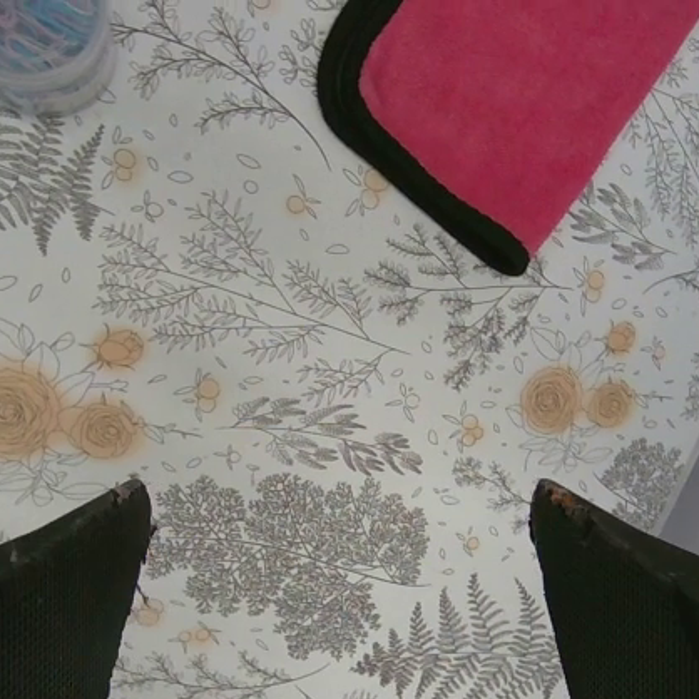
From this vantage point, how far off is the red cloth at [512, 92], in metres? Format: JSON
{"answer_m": 0.325}

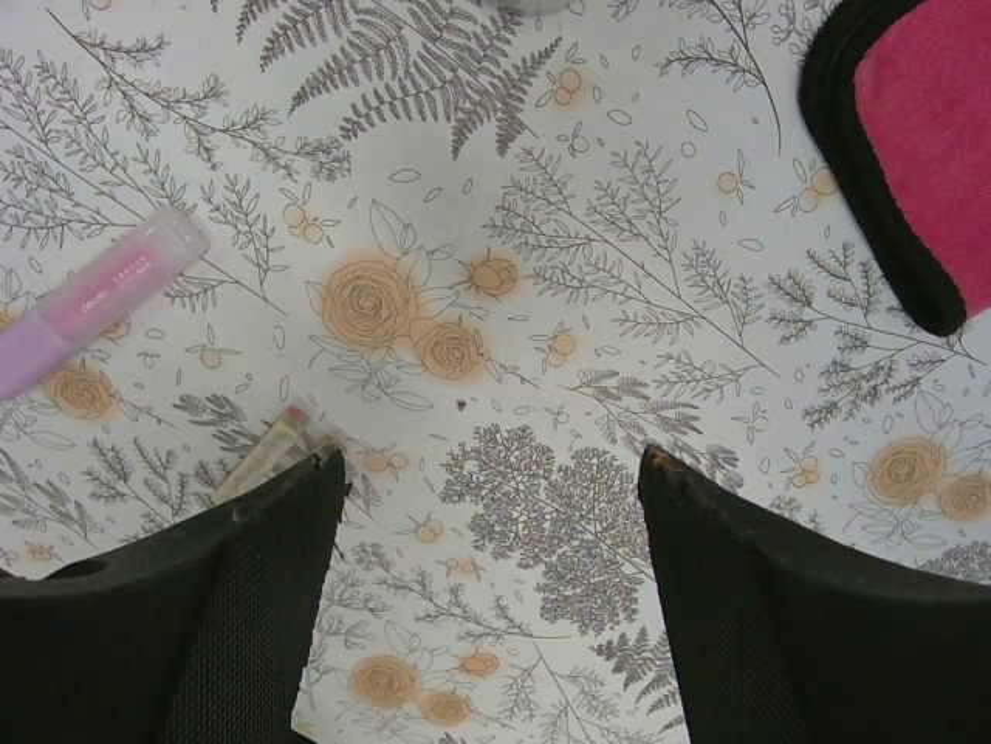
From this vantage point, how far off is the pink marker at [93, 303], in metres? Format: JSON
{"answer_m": 0.249}

